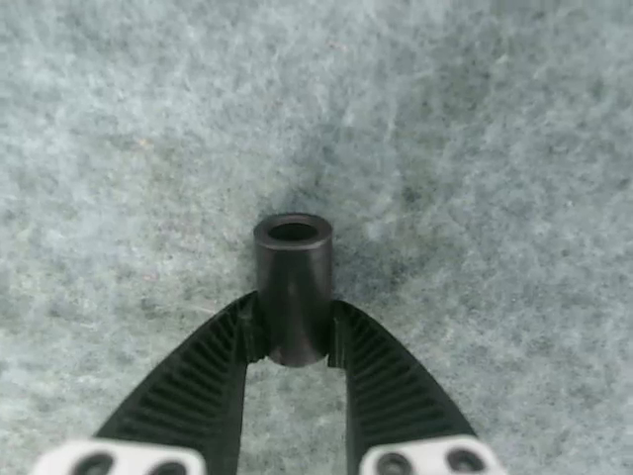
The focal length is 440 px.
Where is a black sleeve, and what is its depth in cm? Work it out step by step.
Location: (294, 282)
Edge pixels: (293, 213), (293, 366)
Span in the image = 366 − 213 = 153 px
Physical span ≈ 3.9 cm
Distance = focal length × physical span / span in the image = 440 × 3.9 / 153 = 11.2 cm
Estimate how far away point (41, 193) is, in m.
0.116
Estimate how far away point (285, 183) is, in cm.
11.6
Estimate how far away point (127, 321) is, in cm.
12.6
